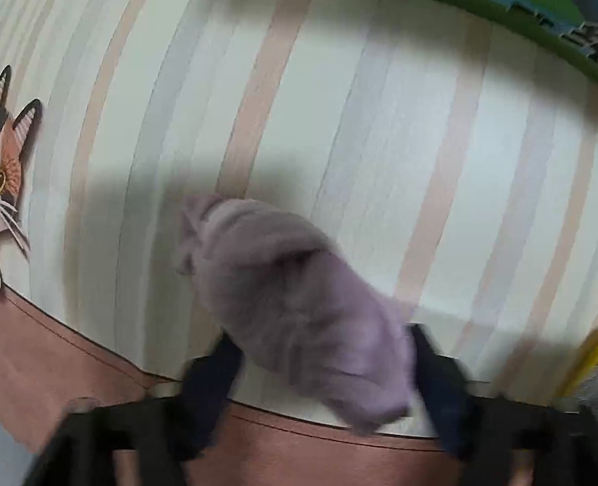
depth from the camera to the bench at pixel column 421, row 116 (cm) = 9.4
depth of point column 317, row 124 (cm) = 9.8
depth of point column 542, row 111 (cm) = 8.8
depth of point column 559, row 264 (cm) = 9.8
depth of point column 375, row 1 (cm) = 8.8
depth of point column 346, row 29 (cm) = 9.2
